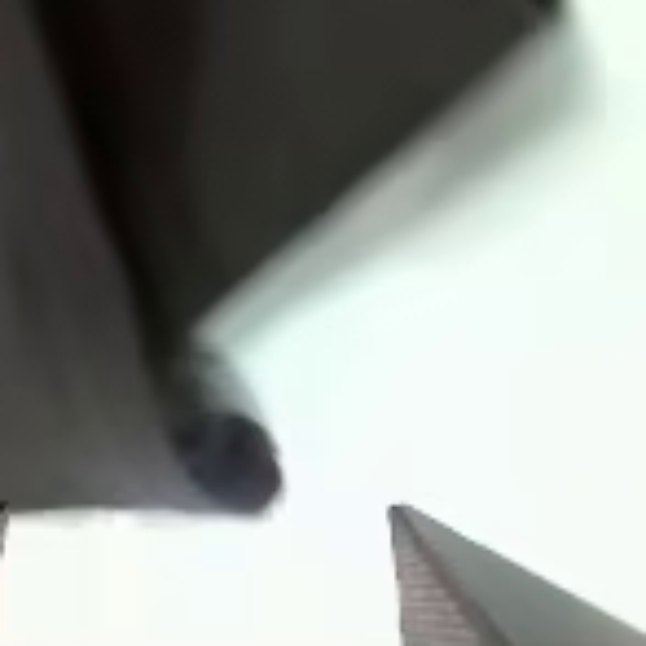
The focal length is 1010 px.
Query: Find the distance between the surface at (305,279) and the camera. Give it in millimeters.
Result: Somewhere near 233 millimeters.
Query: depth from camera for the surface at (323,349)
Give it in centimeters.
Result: I'd say 23.9 centimeters.
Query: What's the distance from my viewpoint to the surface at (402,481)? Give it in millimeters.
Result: It's roughly 242 millimeters from the lens.
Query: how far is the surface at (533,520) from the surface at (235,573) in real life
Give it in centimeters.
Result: It comes to 10.1 centimeters.
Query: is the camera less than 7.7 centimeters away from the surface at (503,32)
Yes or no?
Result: No.
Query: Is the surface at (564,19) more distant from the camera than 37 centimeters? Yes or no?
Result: No.
